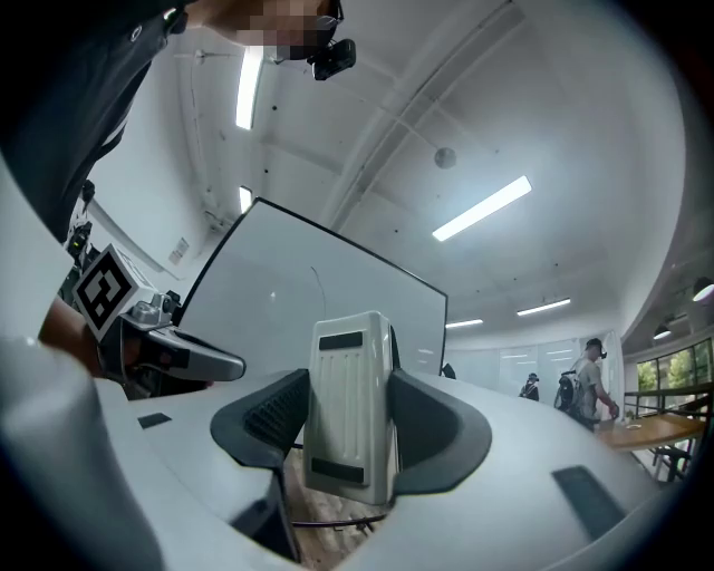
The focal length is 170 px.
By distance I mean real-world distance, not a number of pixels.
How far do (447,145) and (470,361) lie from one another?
5431 millimetres

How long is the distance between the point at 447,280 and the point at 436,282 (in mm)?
283

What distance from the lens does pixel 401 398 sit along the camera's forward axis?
0.081m

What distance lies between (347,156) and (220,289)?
6.957 feet

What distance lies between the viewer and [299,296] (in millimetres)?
628

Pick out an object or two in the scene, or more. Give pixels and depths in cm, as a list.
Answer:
- eraser (350, 403): 8.3 cm

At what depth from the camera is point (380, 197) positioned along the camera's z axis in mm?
2360

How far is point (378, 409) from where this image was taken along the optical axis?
7.9cm

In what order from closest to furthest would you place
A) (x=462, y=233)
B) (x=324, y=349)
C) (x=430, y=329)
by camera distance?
(x=324, y=349) < (x=430, y=329) < (x=462, y=233)

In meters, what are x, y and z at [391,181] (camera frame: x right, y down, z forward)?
(0.471, -1.422, 2.080)

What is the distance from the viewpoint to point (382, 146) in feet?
5.186

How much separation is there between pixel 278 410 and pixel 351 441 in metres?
0.044

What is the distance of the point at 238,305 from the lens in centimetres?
52.0

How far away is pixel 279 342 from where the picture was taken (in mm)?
547

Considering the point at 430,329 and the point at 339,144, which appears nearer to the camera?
the point at 430,329

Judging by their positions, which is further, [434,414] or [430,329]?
[430,329]

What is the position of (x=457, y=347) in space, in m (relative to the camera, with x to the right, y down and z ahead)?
(3.328, 2.069, 4.873)

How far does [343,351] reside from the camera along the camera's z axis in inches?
3.74
